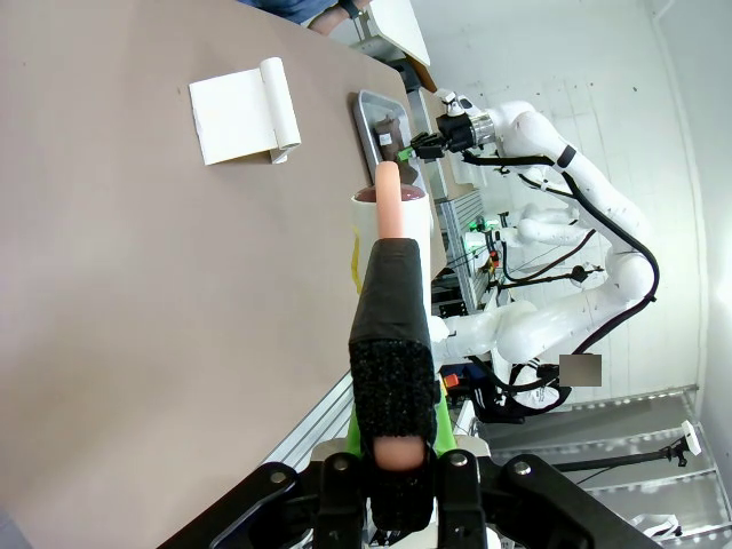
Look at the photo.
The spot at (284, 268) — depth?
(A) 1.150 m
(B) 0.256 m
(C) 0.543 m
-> C
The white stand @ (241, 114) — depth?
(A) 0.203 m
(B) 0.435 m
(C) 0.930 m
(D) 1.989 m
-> B
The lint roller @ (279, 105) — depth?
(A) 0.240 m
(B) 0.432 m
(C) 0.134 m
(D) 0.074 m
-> B
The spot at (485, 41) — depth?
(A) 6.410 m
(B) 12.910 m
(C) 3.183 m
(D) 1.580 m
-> C
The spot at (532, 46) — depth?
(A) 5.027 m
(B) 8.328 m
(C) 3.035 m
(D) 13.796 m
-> C
